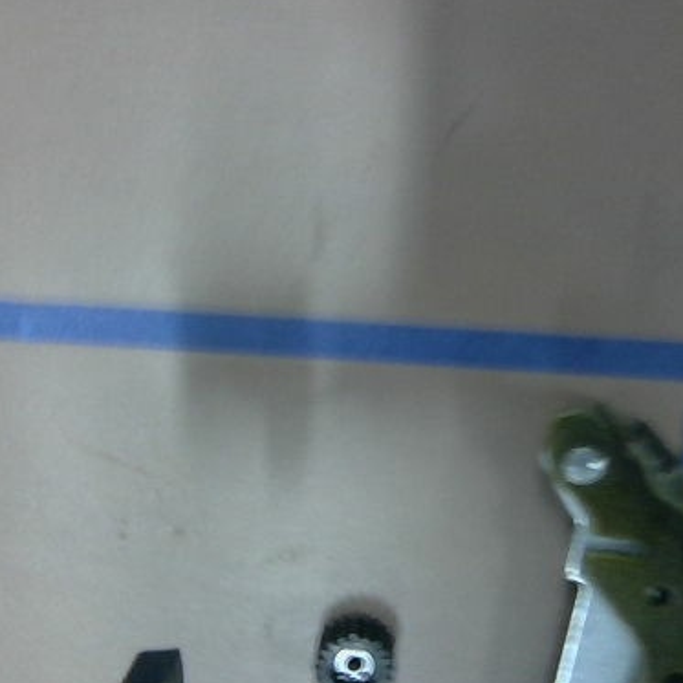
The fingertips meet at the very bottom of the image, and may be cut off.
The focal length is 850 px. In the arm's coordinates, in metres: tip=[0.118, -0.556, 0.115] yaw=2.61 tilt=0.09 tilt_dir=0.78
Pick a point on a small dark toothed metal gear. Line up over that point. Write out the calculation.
Small dark toothed metal gear: pixel (356, 654)
Spot straight below the gripper: (423, 500)
Gap right in the image ≈ -0.020 m
Gap up in the image ≈ -0.047 m
Image right, in the arm's axes = (cos(yaw), sin(yaw)) = (cos(2.61), sin(2.61)) = (-0.862, 0.507)
Image up, in the arm's axes = (-sin(yaw), cos(yaw)) = (-0.507, -0.862)
Move = gap right × image right + gap up × image up = -0.020 × (-0.862, 0.507) + (-0.047) × (-0.507, -0.862) = (0.041, 0.030) m
Target = tip + move = (0.118, -0.556) + (0.041, 0.030) = (0.159, -0.526) m
Distance to move = √(0.041² + 0.030²) = 0.051 m
Lined up before the move (within 0.02 m)? 0.051 ≥ 0.02, so no
